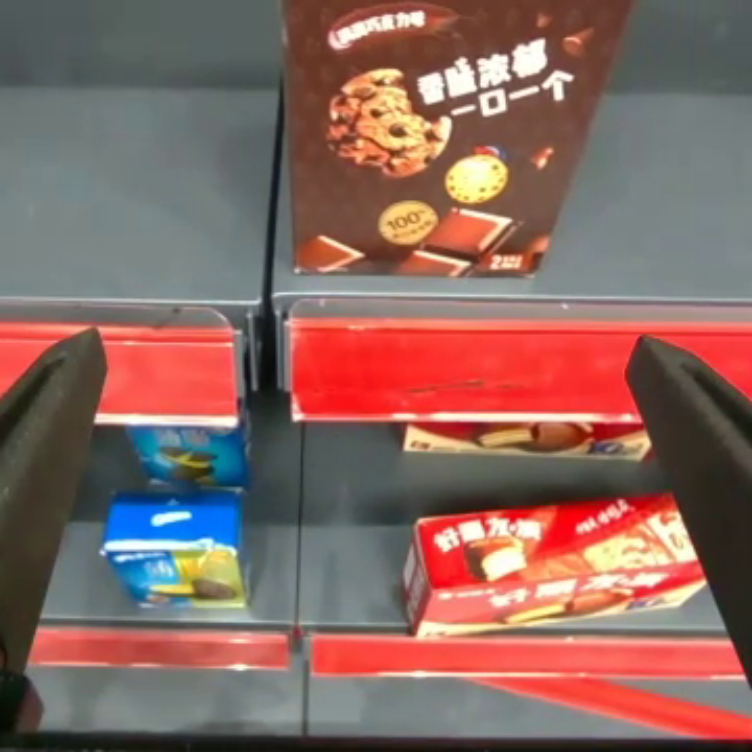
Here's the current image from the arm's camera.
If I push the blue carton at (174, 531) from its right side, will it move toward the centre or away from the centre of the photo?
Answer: away from the centre
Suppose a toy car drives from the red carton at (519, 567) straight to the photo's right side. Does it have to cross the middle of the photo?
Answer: no
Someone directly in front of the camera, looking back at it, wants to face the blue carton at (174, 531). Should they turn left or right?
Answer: right
